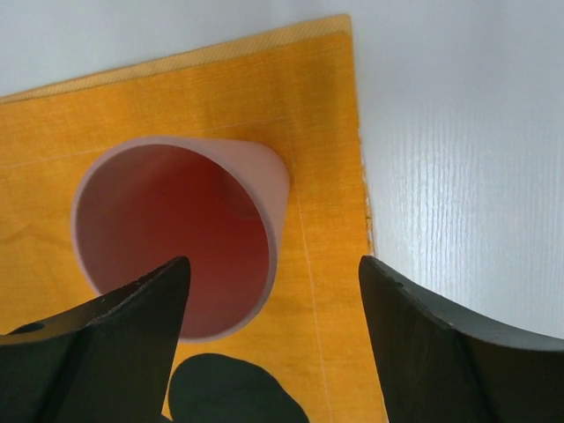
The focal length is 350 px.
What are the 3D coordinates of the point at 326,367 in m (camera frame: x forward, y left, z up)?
(0.289, -0.037, -0.129)

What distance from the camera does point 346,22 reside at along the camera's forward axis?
0.21 meters

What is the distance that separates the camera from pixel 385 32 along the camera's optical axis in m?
0.21

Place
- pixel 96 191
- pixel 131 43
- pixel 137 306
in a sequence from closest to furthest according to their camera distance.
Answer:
1. pixel 137 306
2. pixel 96 191
3. pixel 131 43

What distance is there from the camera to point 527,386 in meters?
0.05

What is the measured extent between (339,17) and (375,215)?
0.430ft

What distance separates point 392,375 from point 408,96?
176mm

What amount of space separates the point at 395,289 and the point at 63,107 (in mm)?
273

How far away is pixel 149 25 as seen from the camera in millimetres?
233

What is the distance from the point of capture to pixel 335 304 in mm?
269

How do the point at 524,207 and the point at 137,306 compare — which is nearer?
the point at 137,306

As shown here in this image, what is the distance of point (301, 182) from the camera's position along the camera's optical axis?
0.804 feet

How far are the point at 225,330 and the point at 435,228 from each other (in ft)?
0.56

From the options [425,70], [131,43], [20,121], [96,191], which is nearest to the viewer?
[96,191]

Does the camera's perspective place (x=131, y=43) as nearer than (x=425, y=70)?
No

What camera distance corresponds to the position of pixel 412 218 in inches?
9.54

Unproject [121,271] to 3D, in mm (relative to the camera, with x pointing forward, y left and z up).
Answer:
(157, 74, -26)

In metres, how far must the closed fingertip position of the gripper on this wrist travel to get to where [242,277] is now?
0.05

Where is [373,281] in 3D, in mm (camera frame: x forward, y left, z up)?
(128, -34, -25)

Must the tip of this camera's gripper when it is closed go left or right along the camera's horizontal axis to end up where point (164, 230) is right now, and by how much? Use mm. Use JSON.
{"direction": "left", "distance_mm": 62}

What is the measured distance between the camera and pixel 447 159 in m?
0.23

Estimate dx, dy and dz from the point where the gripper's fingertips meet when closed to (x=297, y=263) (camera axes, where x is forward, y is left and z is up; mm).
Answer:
(116, -16, -18)

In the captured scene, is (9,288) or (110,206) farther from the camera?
(9,288)

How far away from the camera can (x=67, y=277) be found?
11.98 inches

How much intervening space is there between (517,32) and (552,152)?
77 mm

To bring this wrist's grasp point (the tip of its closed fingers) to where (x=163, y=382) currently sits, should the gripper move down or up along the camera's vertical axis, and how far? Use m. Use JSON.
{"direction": "down", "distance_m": 0.036}
